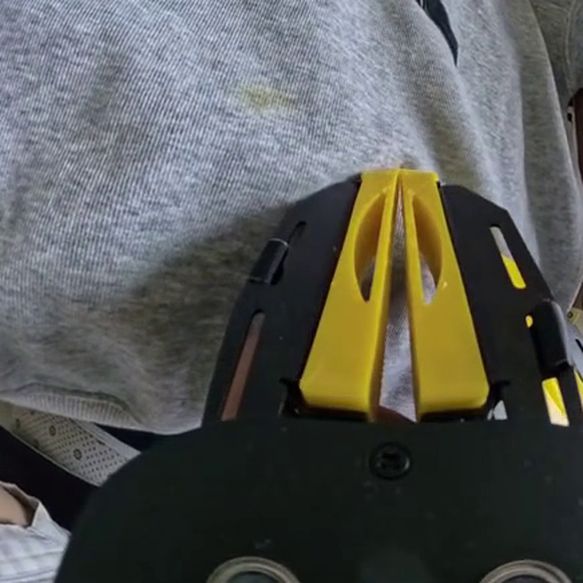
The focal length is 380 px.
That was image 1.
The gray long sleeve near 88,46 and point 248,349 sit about 112 mm from each other.
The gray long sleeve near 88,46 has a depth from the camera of 104 mm.
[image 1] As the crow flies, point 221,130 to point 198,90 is 17 mm.
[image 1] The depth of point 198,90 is 119 mm.
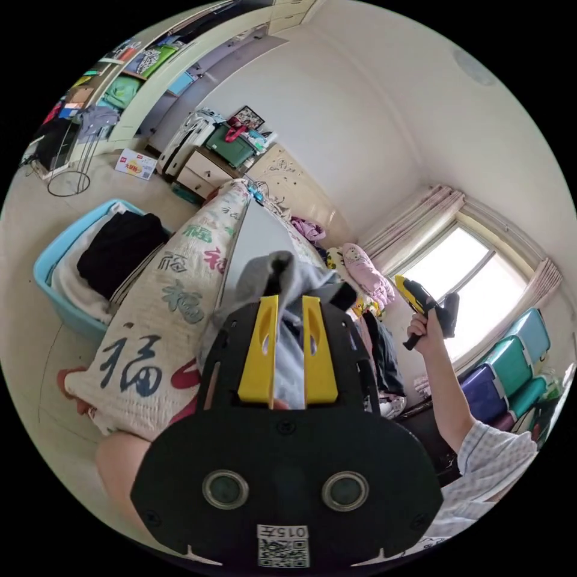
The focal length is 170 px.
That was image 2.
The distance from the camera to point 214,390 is 61 mm.
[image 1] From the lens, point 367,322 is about 80 mm away.
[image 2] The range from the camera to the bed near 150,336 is 180 mm.
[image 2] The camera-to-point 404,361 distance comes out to 1503 mm.
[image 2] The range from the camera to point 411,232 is 1891 mm.
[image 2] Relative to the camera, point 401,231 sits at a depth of 2004 mm.
